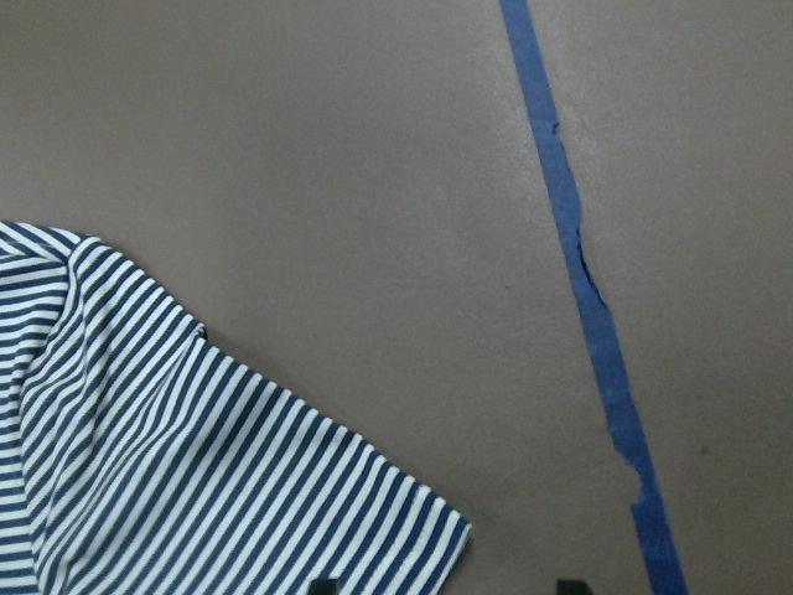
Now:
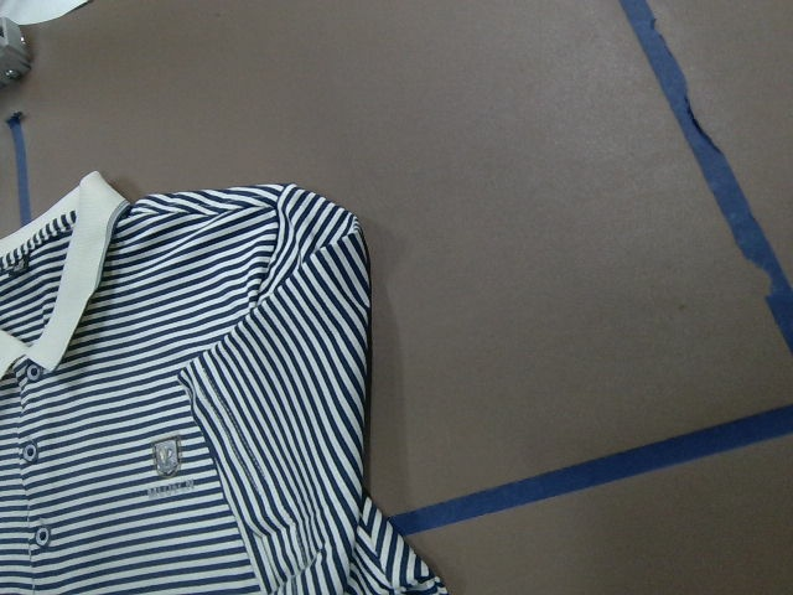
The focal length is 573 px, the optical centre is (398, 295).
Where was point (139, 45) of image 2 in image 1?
out of view
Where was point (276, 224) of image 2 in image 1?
[65, 286]
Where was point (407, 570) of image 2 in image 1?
out of view
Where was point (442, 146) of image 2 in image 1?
[287, 227]
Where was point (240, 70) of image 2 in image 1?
[65, 72]
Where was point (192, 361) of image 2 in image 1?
out of view
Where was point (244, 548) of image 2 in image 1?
out of view
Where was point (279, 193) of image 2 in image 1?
[73, 247]
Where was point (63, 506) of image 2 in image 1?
out of view
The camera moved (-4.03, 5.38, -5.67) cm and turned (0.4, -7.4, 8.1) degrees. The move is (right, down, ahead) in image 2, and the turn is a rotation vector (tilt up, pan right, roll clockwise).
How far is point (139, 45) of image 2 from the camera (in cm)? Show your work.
In image 1: out of view, so can't triangulate
Depth ≈ 38.8 cm
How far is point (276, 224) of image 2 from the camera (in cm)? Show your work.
In image 1: (65, 286)
Lens distortion: small
Corrected for the turn = (65, 286) rotated by (-0.4, 7.4, -8.1) degrees = (159, 330)
Parallax in x = 159 - 276 = -117 px
Pixels from centre = 159 - 398 = -239 px
Depth = (focal length × move right - pixels from centre × move ahead) / parallax = (573 × (-4.03) - (-239) × (-5.67)) / (-117) = (-2309.19 - 1355.13) / (-117) = -3664.32 / (-117) = 31.3 cm
